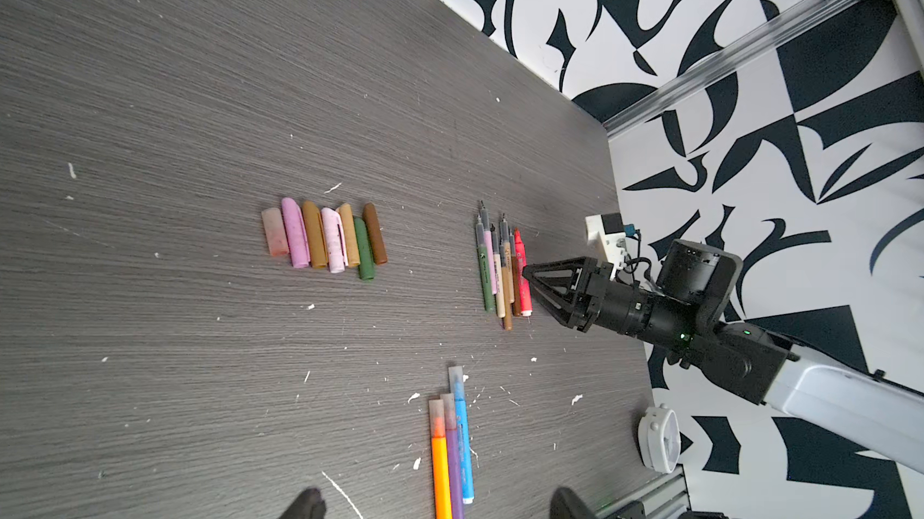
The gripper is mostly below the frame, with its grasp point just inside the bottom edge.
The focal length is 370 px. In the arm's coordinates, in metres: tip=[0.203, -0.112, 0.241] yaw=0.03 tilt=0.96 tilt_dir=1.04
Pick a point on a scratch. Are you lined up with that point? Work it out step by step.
Scratch: at (320, 470)
Spot straight below the gripper: (237, 456)
Offset right in the picture ≈ 0.066 m
Offset up in the picture ≈ -0.014 m
Picture right, in the arm's axes = (cos(yaw), sin(yaw)) = (cos(0.03), sin(0.03)) = (1.000, 0.030)
Picture up, in the arm's axes = (-sin(yaw), cos(yaw)) = (-0.030, 1.000)
Move = offset right · picture right + offset up · picture up = 0.066 · (1.000, 0.030) + (-0.014) · (-0.030, 1.000) = (0.066, -0.012) m
Goal = tip + move = (0.203, -0.112) + (0.066, -0.012) = (0.269, -0.124) m
Length of the move = √(0.066² + (-0.012)²) = 0.067 m
Lined up (within 0.02 m)? 0.067 ≥ 0.02, so no
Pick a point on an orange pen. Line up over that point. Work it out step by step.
Orange pen: at (440, 468)
Spot straight below the gripper: (237, 456)
Offset right in the picture ≈ 0.188 m
Offset up in the picture ≈ -0.020 m
Picture right, in the arm's axes = (cos(yaw), sin(yaw)) = (cos(0.03), sin(0.03)) = (1.000, 0.030)
Picture up, in the arm's axes = (-sin(yaw), cos(yaw)) = (-0.030, 1.000)
Move = offset right · picture right + offset up · picture up = 0.188 · (1.000, 0.030) + (-0.020) · (-0.030, 1.000) = (0.189, -0.014) m
Goal = tip + move = (0.203, -0.112) + (0.189, -0.014) = (0.392, -0.126) m
Length of the move = √(0.189² + (-0.014)²) = 0.190 m
Lined up to begin with (within 0.02 m)? 0.190 ≥ 0.02, so no
